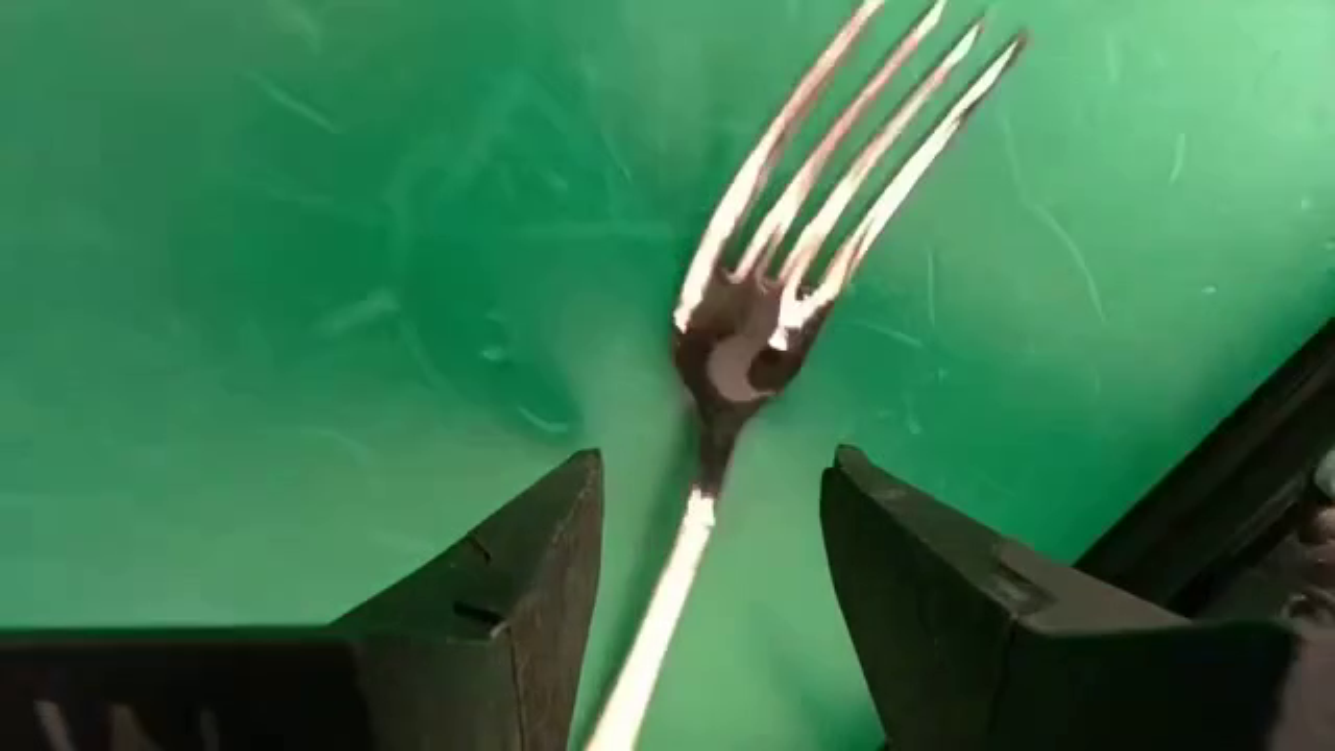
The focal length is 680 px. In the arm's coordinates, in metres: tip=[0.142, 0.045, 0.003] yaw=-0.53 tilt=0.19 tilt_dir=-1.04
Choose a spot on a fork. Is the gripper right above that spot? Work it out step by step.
Fork: pixel (804, 272)
Going straight down, the gripper lands at: (717, 453)
Gap right in the image ≈ 0.014 m
Gap up in the image ≈ 0.032 m
Image right, in the arm's axes = (cos(yaw), sin(yaw)) = (cos(-0.53), sin(-0.53)) = (0.863, -0.506)
Image up, in the arm's axes = (-sin(yaw), cos(yaw)) = (0.506, 0.863)
Move = gap right · image right + gap up · image up = 0.014 · (0.863, -0.506) + 0.032 · (0.506, 0.863) = (0.028, 0.021) m
Target = tip + move = (0.142, 0.045) + (0.028, 0.021) = (0.170, 0.066) m
Distance to move = √(0.028² + 0.021²) = 0.035 m
Lined up (within 0.02 m)? 0.035 ≥ 0.02, so no
